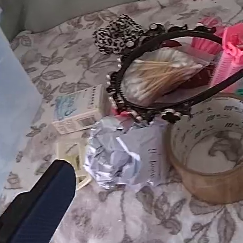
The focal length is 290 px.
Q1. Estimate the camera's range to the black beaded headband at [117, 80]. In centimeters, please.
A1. 29.9 cm

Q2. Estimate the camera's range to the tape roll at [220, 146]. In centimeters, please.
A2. 26.8 cm

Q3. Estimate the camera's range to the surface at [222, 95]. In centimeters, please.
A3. 24.0 cm

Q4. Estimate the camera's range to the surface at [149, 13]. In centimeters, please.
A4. 48.0 cm

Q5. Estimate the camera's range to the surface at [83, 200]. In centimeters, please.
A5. 29.9 cm

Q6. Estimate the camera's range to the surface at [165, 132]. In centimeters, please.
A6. 24.2 cm

